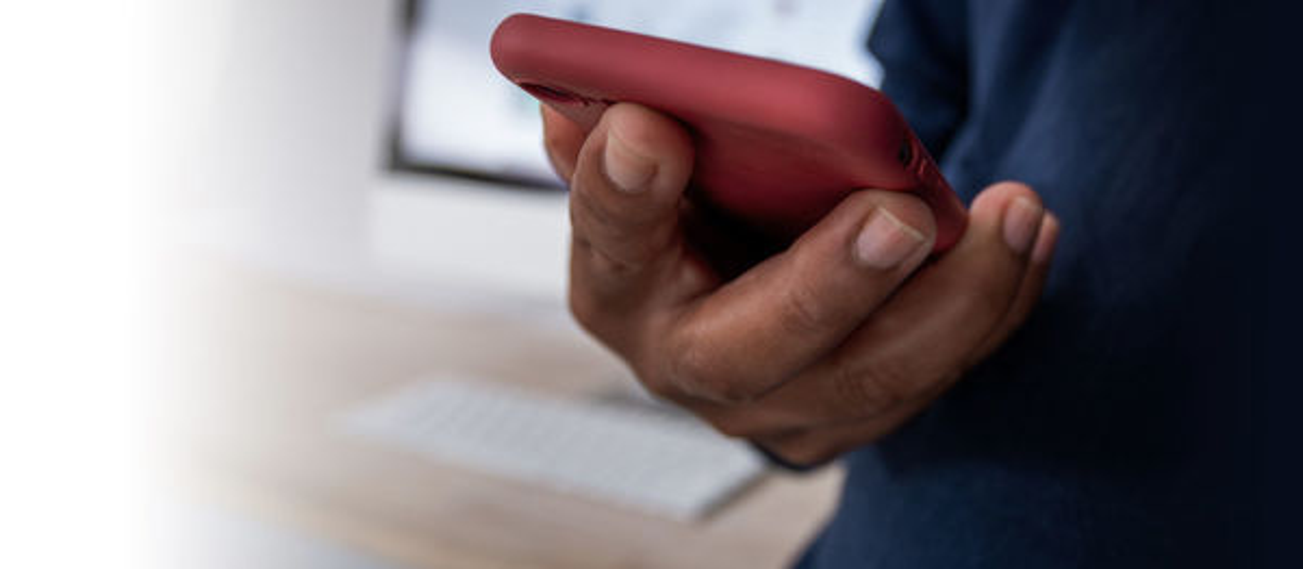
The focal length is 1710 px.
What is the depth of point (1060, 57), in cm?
56.4
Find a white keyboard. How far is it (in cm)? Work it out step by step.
Location: (563, 441)
Opposite edges: (346, 415), (754, 476)
Span in the image = sqrt((754 - 346)^2 + (476 - 415)^2) = 413 px
Physical span ≈ 23.2 cm
Distance = focal length * physical span / span in the image = 1710 * 23.2 / 413 = 96.1 cm
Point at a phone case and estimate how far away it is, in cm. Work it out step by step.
Location: (735, 122)
Opposite edges: (496, 35), (965, 213)
Span in the image = sqrt((965 - 496)^2 + (213 - 35)^2) = 502 px
Physical span ≈ 12.3 cm
Distance = focal length * physical span / span in the image = 1710 * 12.3 / 502 = 41.9 cm
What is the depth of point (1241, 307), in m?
0.50
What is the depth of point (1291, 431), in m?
0.48
